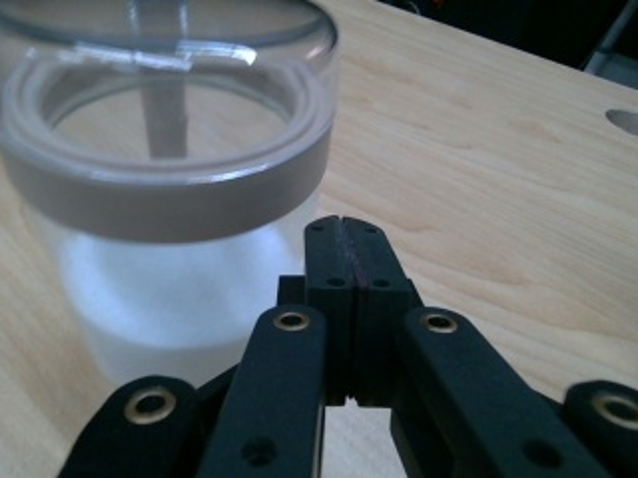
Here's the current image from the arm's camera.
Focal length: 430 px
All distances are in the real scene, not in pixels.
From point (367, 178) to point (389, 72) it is 15.7 centimetres.
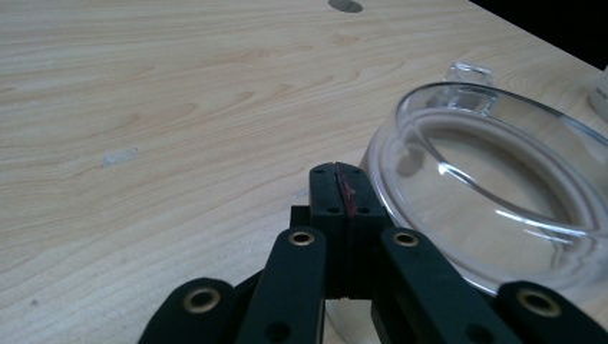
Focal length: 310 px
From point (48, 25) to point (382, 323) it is 38.3 centimetres.
